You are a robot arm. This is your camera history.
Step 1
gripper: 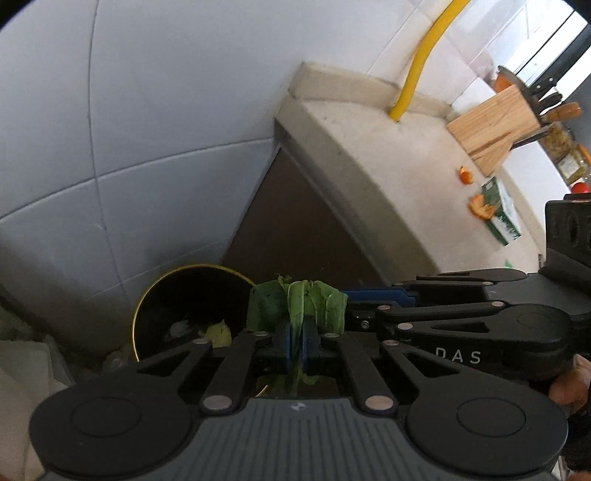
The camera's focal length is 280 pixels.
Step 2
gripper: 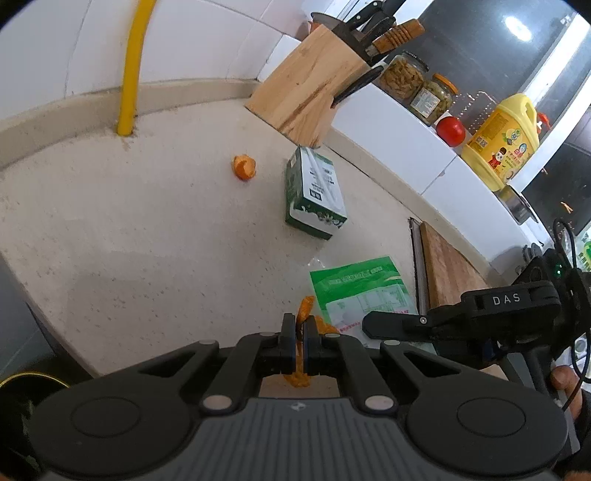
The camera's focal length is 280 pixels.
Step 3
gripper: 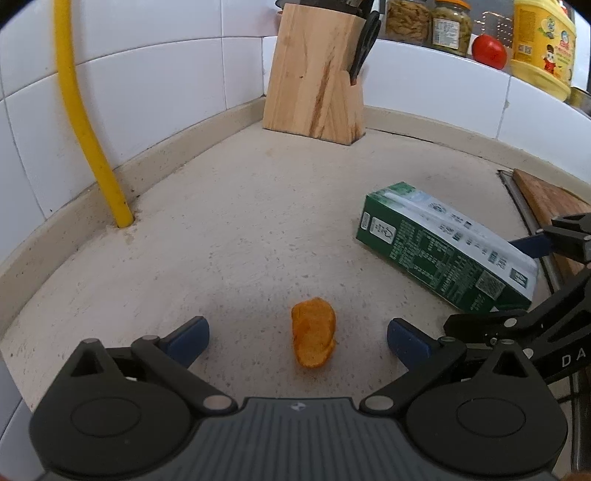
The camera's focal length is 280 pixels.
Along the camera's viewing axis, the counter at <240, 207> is 10 in out.
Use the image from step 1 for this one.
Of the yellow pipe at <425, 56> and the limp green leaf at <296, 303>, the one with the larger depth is the yellow pipe.
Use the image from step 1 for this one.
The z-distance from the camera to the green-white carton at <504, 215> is 12 in.
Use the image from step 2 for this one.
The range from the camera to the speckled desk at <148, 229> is 7 in.
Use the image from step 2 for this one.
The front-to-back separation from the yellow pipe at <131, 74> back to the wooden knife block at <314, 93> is 8 in.
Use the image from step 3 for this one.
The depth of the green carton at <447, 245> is 6 in.
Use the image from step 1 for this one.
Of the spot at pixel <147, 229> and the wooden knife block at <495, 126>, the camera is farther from the wooden knife block at <495, 126>.
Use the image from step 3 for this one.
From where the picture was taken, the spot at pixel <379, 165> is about 13 in away.
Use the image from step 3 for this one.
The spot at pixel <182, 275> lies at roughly 7 in from the camera.
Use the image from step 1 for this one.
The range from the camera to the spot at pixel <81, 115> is 5 in.
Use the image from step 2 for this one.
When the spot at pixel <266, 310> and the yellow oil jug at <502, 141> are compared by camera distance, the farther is the yellow oil jug at <502, 141>.
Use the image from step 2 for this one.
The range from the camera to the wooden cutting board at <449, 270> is 16 in.
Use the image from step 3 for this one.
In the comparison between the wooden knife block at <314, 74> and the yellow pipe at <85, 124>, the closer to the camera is the yellow pipe.
